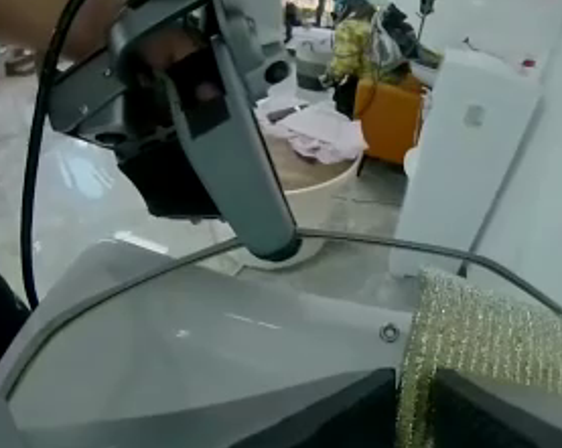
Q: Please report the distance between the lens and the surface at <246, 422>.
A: It's about 7.7 centimeters away.
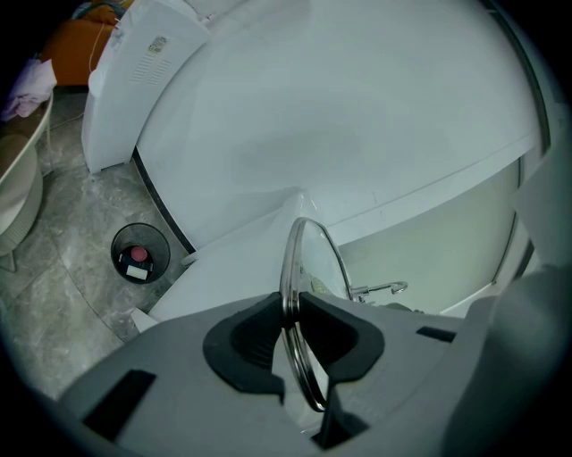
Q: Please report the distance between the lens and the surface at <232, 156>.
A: It's about 43.2 centimeters away.
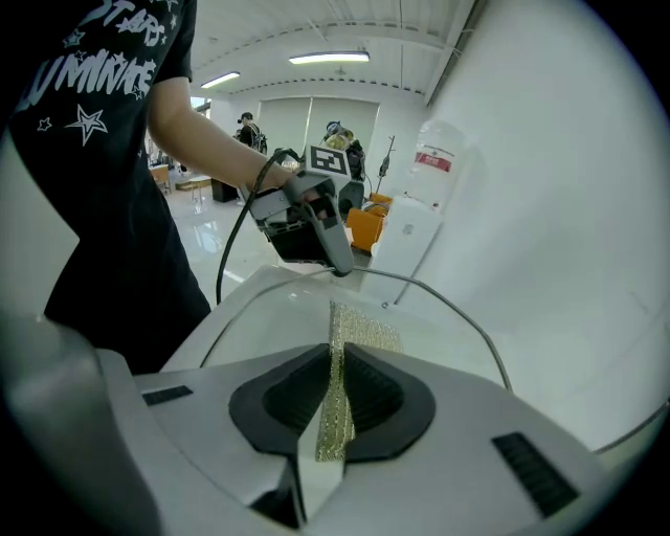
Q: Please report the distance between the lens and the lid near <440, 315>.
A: It's about 56.5 centimeters away.
